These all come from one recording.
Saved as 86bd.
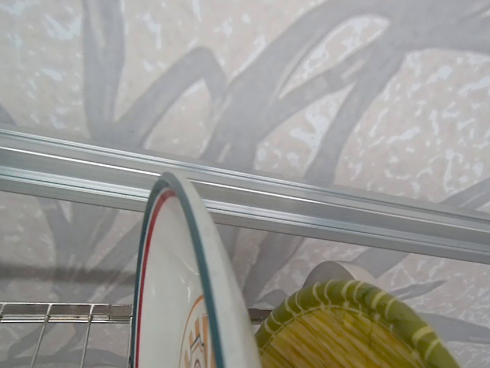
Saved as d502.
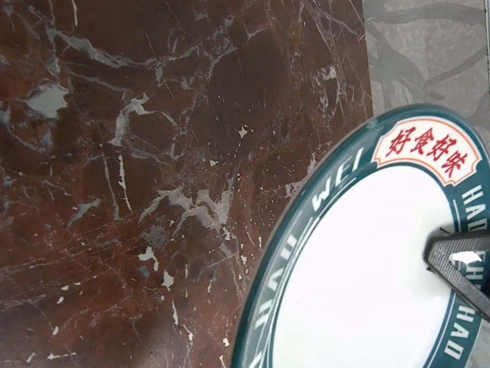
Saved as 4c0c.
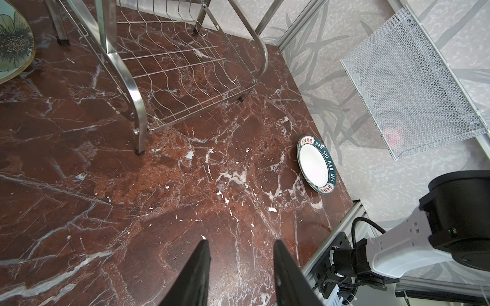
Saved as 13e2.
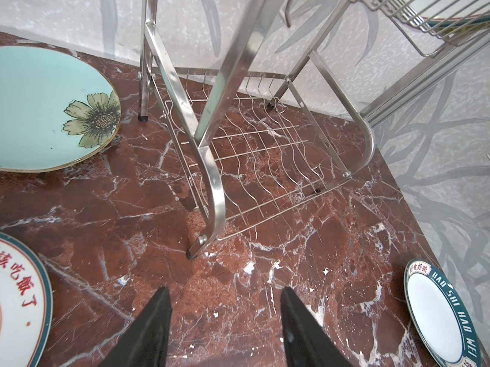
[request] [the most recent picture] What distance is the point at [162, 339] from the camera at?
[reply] roughly 0.082 m
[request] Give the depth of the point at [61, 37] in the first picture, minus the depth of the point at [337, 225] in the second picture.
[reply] 0.125 m
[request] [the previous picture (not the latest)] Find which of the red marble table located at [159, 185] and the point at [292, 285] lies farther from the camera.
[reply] the red marble table located at [159, 185]
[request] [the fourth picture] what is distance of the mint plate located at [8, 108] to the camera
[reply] roughly 0.244 m
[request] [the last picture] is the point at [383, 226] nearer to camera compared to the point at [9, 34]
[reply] no
